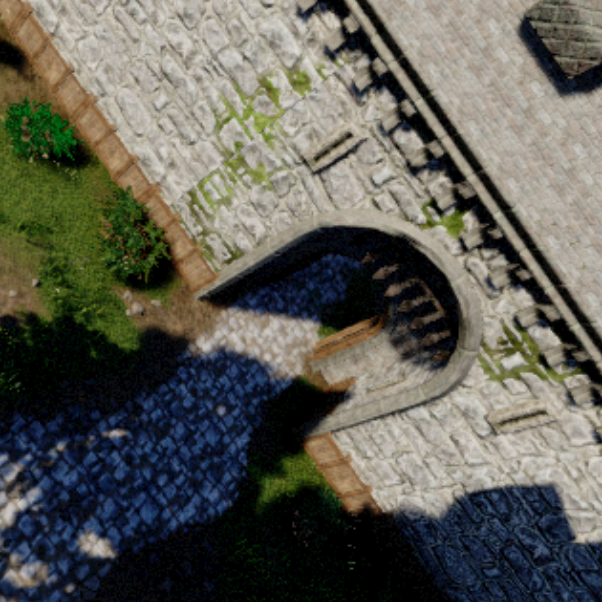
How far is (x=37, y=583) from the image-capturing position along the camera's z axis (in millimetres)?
11164

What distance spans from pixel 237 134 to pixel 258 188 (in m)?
1.41

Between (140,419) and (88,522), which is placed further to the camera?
(140,419)

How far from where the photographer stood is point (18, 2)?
49.6ft

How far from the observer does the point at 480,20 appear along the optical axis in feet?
36.8

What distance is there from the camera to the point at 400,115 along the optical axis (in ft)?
42.2

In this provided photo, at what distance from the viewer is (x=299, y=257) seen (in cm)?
1826

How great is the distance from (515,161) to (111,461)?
33.7ft

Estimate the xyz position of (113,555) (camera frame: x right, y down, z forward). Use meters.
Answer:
(-3.95, 5.27, 12.56)

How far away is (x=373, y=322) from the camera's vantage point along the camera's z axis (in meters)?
19.3

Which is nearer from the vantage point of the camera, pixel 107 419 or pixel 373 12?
pixel 373 12

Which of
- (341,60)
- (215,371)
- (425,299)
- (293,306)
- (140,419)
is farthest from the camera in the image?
(293,306)

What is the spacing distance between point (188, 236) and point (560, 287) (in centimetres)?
885

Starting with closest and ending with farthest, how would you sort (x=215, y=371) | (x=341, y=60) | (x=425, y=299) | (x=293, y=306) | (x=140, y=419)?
(x=341, y=60), (x=140, y=419), (x=425, y=299), (x=215, y=371), (x=293, y=306)

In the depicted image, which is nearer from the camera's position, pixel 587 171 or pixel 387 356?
pixel 587 171

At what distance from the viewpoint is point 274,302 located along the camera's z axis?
1988 cm

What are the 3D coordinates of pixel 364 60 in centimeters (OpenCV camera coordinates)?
(121, -498, 1273)

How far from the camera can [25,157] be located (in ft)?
47.7

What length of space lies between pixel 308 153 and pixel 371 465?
8.80 metres

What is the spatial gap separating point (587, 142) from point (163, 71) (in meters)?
9.32

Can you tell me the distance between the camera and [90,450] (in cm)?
1301

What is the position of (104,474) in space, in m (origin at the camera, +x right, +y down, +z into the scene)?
(-4.35, 3.78, 13.04)

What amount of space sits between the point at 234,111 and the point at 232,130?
47 cm
